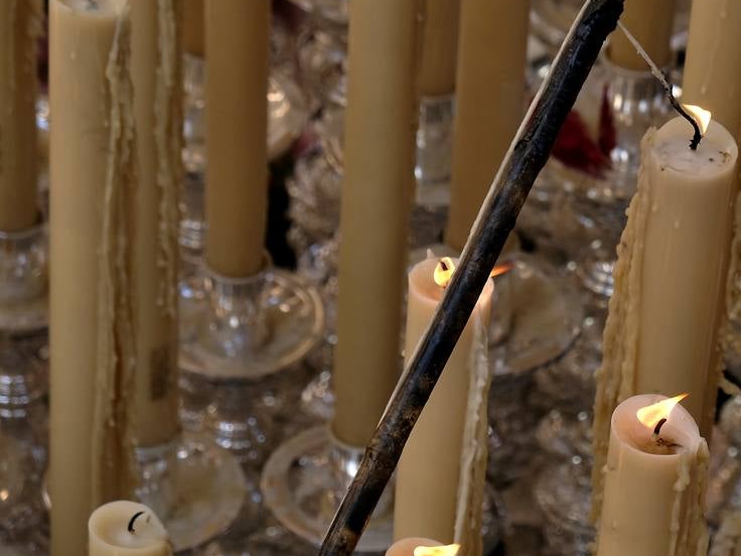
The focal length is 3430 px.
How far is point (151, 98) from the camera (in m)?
2.182
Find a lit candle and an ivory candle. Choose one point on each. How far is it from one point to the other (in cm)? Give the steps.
Lit candle: at (445, 422), depth: about 186.7 cm
Ivory candle: at (668, 262), depth: about 185.0 cm
Gap in the image plane: about 15.0 cm
Depth gap = 186.7 - 185.0 = 1.7 cm
Straight-line distance = sqrt(gap in the image plane^2 + depth gap^2) = sqrt(15.0^2 + 1.7^2) = 15.1 cm
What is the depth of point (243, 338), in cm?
247.1
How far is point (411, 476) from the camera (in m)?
1.883
